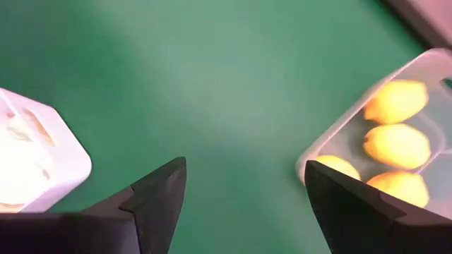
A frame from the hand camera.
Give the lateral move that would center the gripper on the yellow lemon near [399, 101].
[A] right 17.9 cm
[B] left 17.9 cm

[A]

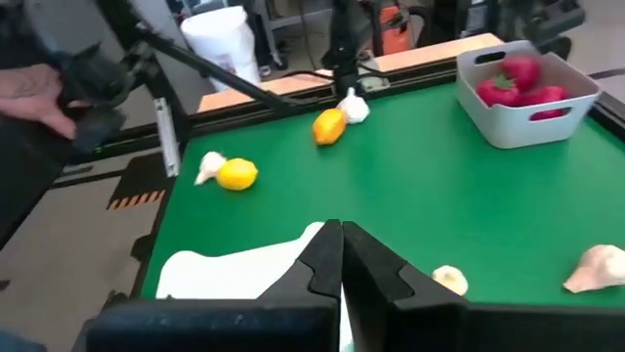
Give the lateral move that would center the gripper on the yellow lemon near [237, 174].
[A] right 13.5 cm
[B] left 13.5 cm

[B]

